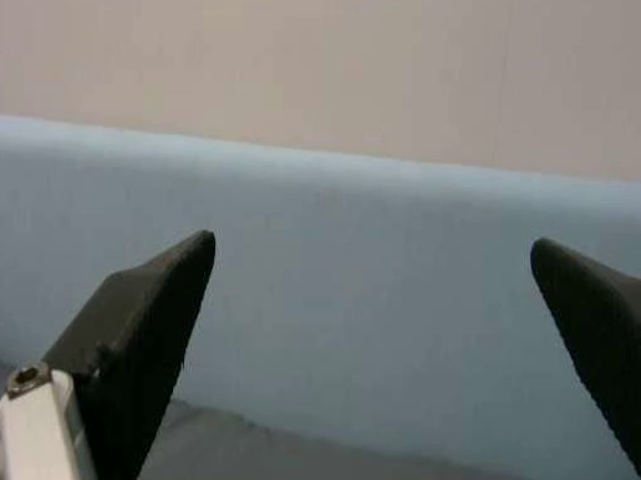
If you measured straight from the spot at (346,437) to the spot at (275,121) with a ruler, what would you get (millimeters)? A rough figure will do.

442 mm

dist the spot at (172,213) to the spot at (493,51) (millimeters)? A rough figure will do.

587 mm

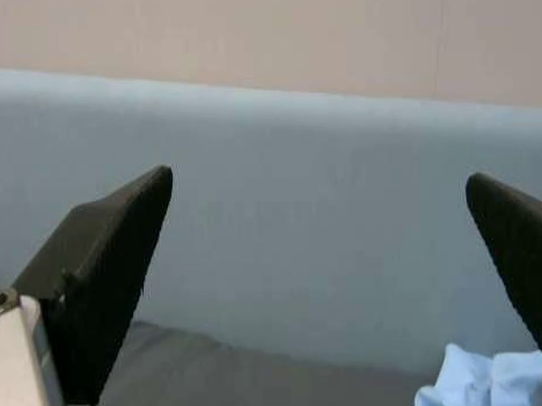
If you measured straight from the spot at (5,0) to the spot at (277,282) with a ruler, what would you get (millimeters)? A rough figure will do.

727 mm

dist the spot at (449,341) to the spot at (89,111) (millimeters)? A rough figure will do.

758 mm

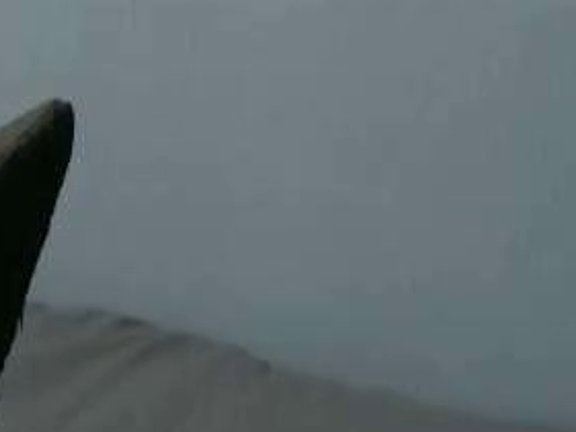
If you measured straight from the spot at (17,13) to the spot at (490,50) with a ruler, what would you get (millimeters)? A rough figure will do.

545 mm

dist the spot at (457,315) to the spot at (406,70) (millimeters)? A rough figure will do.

198 mm

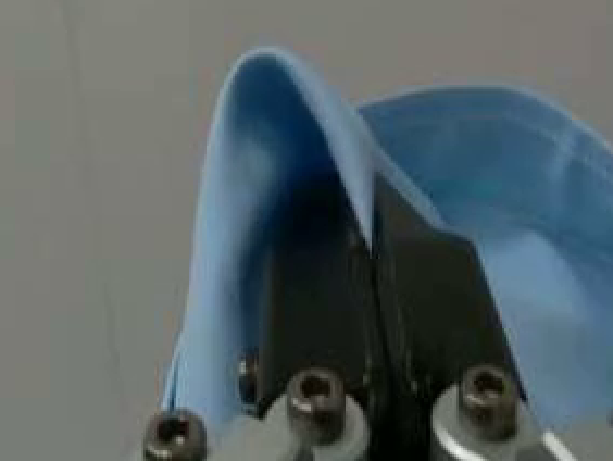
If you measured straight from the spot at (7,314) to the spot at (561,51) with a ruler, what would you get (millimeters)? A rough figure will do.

503 mm

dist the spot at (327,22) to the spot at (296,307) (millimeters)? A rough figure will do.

468 mm

